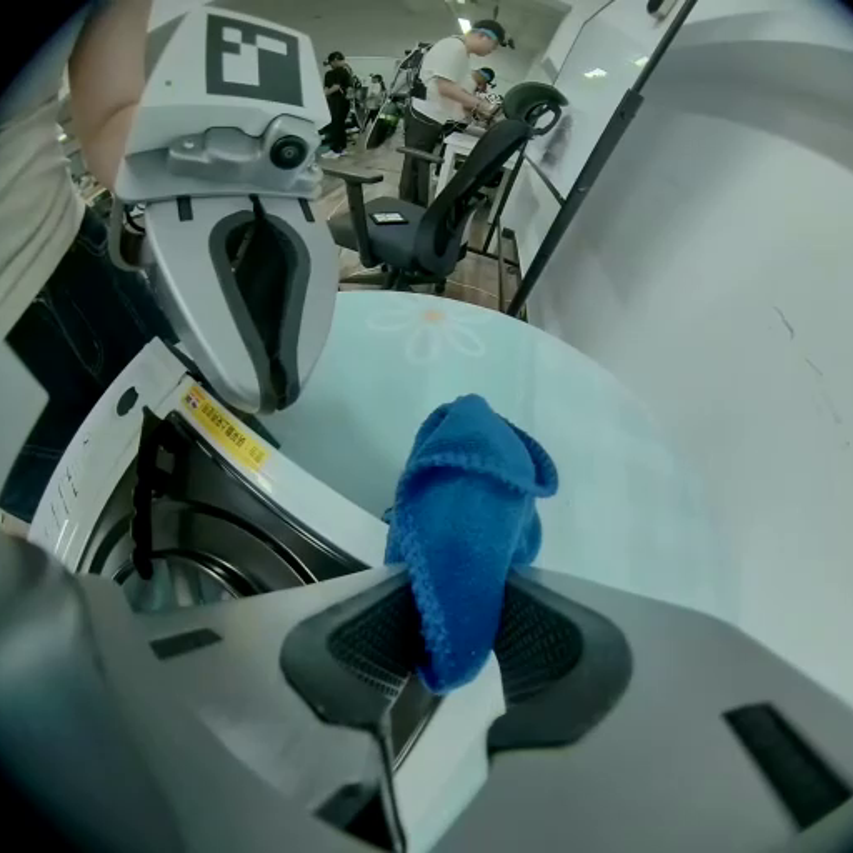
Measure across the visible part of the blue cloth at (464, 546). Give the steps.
Actual size ≈ 4.6 cm
Opposite edges: (390, 518), (510, 564)
Size in the image = sqrt((510 - 390)^2 + (564 - 518)^2) = 129 px
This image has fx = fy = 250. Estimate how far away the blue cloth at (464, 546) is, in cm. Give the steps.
Distance from the camera = focal length * actual size / size in the image = 250 * 4.6 / 129 = 8.9 cm
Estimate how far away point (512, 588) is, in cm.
7.8
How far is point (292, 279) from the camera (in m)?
0.090
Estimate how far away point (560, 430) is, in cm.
27.0
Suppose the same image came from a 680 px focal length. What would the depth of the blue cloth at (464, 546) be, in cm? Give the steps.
Distance from the camera = focal length * actual size / size in the image = 680 * 4.6 / 129 = 24.2 cm
